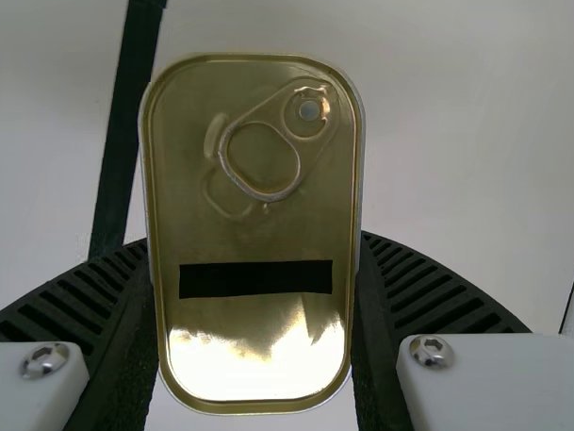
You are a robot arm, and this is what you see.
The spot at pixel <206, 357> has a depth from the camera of 9.9 cm.
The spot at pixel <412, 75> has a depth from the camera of 22.4 cm.
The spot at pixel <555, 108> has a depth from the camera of 24.0 cm.
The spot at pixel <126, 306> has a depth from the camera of 8.5 cm.
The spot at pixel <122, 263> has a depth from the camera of 10.0 cm.
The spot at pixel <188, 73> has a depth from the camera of 8.9 cm.
